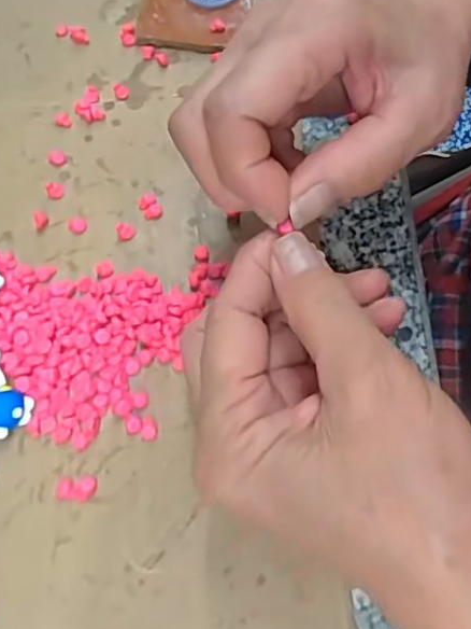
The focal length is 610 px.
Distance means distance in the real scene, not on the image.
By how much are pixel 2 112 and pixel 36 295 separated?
0.318ft

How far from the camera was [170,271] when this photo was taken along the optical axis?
269 millimetres

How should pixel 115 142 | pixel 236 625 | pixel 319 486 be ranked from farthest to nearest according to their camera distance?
pixel 115 142
pixel 236 625
pixel 319 486

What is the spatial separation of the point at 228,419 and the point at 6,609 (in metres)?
0.11

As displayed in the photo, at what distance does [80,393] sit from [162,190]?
92 millimetres

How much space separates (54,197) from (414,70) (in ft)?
0.56

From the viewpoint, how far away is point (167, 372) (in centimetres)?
25.9

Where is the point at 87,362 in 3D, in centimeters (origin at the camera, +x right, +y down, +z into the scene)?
(-5.6, 1.6, 25.6)

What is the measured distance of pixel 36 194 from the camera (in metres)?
0.28

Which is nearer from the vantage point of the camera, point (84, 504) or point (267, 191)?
point (267, 191)

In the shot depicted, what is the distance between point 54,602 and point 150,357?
0.08 meters

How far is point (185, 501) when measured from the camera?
0.25 m

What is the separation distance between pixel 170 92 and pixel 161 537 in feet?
0.63

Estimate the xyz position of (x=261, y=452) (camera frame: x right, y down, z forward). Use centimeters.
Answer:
(0.8, 3.5, 17.7)

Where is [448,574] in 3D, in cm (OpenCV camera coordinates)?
(5.2, 6.0, 15.8)

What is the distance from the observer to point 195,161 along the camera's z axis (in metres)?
0.20

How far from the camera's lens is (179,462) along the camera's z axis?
0.824 ft

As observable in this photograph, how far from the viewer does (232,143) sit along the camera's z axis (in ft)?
0.59

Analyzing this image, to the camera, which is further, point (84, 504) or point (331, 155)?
point (84, 504)

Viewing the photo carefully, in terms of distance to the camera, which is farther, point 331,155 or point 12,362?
point 12,362

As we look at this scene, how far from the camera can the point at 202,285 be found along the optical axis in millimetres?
264

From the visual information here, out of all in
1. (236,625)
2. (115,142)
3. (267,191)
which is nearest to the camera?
(267,191)

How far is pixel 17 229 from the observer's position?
27.7 centimetres
